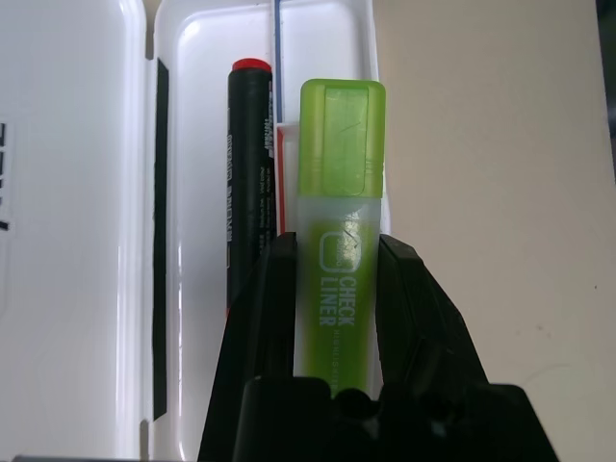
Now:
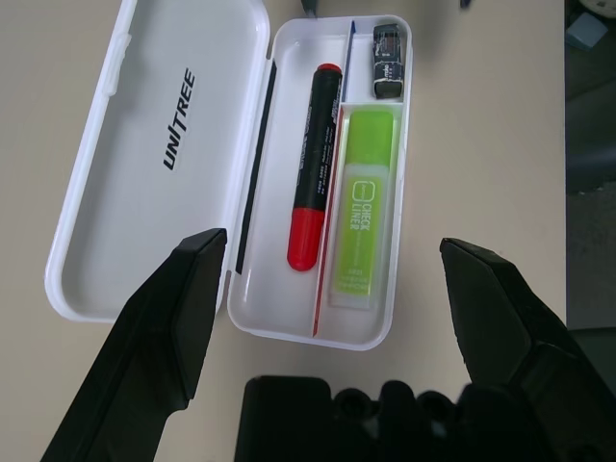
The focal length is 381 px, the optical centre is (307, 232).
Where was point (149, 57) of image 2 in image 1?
out of view
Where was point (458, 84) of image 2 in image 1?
[448, 69]
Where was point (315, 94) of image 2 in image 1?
[233, 112]
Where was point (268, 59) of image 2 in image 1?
[149, 59]
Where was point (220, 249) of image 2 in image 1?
on the gripper
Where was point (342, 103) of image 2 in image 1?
[278, 124]
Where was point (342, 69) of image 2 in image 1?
[270, 64]
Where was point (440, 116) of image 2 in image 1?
[428, 125]
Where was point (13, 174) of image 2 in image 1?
out of view
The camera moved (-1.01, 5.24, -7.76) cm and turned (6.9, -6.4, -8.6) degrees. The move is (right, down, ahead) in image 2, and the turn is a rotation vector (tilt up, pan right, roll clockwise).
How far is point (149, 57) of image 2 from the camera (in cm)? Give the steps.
Same point in image 1: out of view, so can't triangulate
Estimated depth ≈ 17.4 cm
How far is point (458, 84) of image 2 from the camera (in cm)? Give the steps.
Same point in image 1: (448, 69)
Lens distortion: small
Corrected for the turn = (448, 69) rotated by (-6.9, 6.4, 8.6) degrees = (512, 140)
Disparity in y = 140 - 84 = 56 px
Pixels from centre = 140 - 232 = -92 px
Depth = (focal length * move down - pixels from centre * move ahead) / disparity = (381 * 5.24 - (-92) * (-7.76)) / 56 = (1996.44 - 713.92) / 56 = 1282.52 / 56 = 22.9 cm
